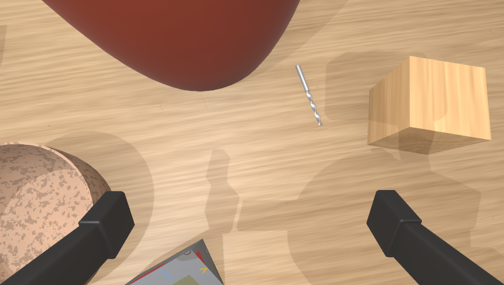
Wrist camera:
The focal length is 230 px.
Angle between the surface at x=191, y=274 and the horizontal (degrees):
44
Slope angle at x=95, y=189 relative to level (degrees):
89
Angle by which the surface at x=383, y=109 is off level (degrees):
90
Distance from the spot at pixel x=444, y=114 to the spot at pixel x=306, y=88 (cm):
9.9
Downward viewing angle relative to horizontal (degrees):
77
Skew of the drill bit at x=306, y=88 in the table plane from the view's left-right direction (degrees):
73
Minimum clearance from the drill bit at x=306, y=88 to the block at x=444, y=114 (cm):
4.0
